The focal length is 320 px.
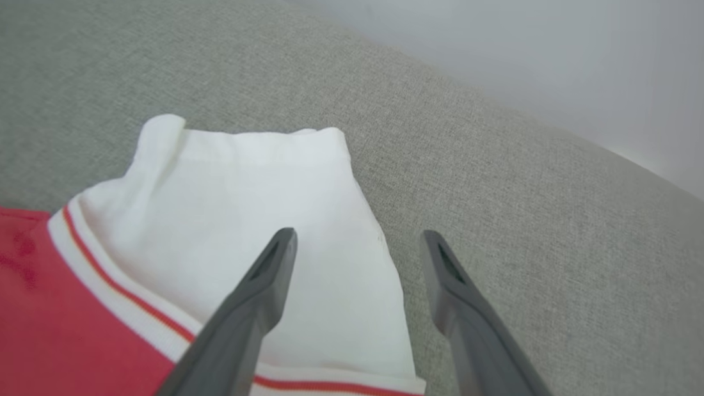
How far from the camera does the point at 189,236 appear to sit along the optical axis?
0.137 meters

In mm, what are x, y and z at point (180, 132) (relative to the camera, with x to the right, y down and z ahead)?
(-89, -34, 162)

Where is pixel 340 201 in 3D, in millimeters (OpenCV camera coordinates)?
(-6, 1, 154)

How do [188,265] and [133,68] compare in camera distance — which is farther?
[133,68]

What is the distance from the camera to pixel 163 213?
0.139 meters

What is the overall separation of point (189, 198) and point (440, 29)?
428 millimetres

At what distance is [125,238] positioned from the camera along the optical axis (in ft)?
0.430

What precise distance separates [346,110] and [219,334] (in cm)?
15.8

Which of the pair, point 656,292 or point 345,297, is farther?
point 656,292

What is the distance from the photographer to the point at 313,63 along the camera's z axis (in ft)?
0.704

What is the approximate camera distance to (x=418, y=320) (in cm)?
15.4

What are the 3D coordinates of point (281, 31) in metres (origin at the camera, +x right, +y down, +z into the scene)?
(-0.051, -0.121, 0.224)

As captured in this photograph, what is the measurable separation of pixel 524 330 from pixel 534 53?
385mm

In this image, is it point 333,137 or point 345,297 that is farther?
point 333,137

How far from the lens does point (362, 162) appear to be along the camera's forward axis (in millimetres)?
184

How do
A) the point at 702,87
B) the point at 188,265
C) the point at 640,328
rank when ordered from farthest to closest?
1. the point at 702,87
2. the point at 640,328
3. the point at 188,265

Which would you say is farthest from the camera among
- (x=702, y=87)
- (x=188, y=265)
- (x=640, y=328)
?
(x=702, y=87)

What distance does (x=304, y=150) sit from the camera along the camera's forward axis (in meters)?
0.170

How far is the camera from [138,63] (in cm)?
18.3

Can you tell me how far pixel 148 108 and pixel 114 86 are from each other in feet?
0.084

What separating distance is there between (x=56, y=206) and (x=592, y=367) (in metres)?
0.282

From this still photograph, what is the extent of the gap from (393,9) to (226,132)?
1.255 ft

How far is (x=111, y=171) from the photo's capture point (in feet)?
0.504
